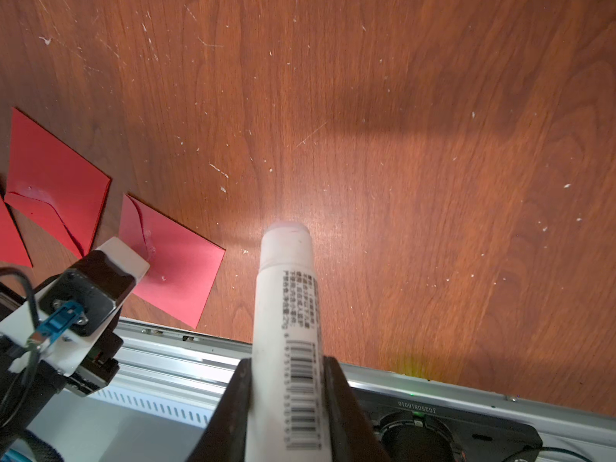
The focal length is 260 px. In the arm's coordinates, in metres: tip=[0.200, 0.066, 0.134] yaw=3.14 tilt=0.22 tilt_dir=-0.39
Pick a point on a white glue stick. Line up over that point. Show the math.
White glue stick: at (287, 416)
Where the gripper would land: (324, 234)
Offset right in the picture: about 0.003 m
Offset up in the picture: about 0.014 m (measured in the arm's xy plane; from this camera angle, the point appears below the landing spot)
Picture right, in the arm's axes = (cos(yaw), sin(yaw)) = (cos(3.14), sin(3.14)) = (-1.000, 0.002)
Picture up, in the arm's axes = (-sin(yaw), cos(yaw)) = (-0.002, -1.000)
Move = offset right * picture right + offset up * picture up = 0.003 * (-1.000, 0.002) + 0.014 * (-0.002, -1.000) = (-0.003, -0.014) m
New position = tip + move = (0.200, 0.066) + (-0.003, -0.014) = (0.197, 0.052) m
Distance to move = sqrt((-0.003)^2 + (-0.014)^2) = 0.014 m
Already lined up (within 0.02 m)? 0.014 < 0.02, so yes
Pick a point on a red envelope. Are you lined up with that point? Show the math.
Red envelope: at (184, 258)
Where the gripper would land: (324, 234)
Offset right in the picture: about -0.133 m
Offset up in the picture: about -0.039 m
Picture right, in the arm's axes = (cos(yaw), sin(yaw)) = (cos(3.14), sin(3.14)) = (-1.000, 0.002)
Picture up, in the arm's axes = (-sin(yaw), cos(yaw)) = (-0.002, -1.000)
Move = offset right * picture right + offset up * picture up = -0.133 * (-1.000, 0.002) + (-0.039) * (-0.002, -1.000) = (0.133, 0.039) m
New position = tip + move = (0.200, 0.066) + (0.133, 0.039) = (0.333, 0.105) m
Distance to move = sqrt(0.133^2 + 0.039^2) = 0.139 m
Lined up (within 0.02 m)? 0.139 >= 0.02, so no
